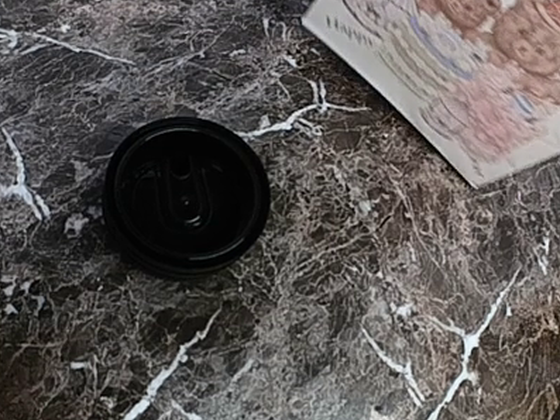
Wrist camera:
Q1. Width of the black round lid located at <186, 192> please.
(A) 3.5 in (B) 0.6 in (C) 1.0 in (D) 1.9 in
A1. A

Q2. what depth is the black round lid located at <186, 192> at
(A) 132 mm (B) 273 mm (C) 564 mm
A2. B

